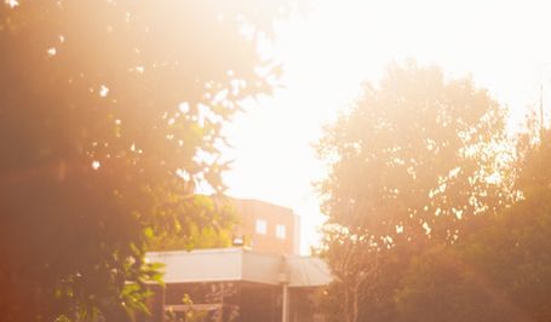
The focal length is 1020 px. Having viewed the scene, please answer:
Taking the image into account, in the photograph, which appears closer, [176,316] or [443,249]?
[443,249]

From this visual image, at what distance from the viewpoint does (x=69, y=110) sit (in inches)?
256

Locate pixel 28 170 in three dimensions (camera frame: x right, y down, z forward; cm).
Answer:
(-149, 5, 613)

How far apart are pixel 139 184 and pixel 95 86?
763 mm

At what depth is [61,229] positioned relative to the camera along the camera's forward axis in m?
6.39

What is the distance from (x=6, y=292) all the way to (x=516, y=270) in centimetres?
2350

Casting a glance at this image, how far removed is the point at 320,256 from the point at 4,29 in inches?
1089

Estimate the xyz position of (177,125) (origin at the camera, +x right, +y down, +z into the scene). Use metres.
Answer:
(-0.75, -0.27, 7.77)

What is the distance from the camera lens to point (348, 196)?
122ft

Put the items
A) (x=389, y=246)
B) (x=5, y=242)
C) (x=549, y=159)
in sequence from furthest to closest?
1. (x=389, y=246)
2. (x=549, y=159)
3. (x=5, y=242)

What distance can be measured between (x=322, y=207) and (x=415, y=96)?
536cm

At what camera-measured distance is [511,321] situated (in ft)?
91.5

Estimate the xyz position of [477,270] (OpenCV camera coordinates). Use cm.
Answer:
(565, 306, 2879)

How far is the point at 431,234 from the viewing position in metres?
34.5

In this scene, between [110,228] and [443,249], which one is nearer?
[110,228]

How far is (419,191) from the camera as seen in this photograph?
117 feet

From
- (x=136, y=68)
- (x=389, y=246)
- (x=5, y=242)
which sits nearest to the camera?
(x=5, y=242)

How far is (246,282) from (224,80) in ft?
108

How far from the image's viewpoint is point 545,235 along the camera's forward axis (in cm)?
2748

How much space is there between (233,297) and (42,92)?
3589 centimetres

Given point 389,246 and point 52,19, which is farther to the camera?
point 389,246

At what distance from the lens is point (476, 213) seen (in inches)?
1350

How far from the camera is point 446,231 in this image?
34179mm
